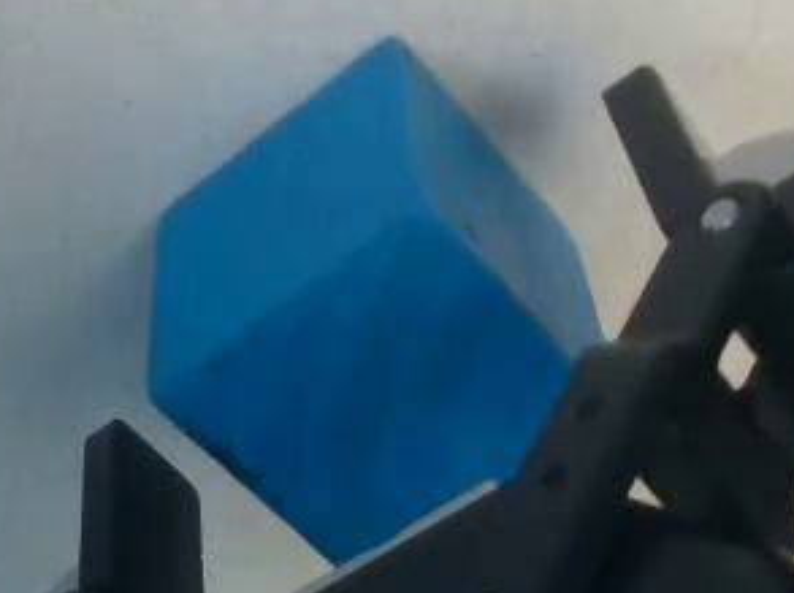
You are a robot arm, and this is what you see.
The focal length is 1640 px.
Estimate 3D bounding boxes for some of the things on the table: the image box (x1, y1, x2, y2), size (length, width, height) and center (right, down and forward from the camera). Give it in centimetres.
blue cube: [149, 38, 599, 563], [4.9, 4.5, 5.0], [-0.5, -0.1, 25.3] cm

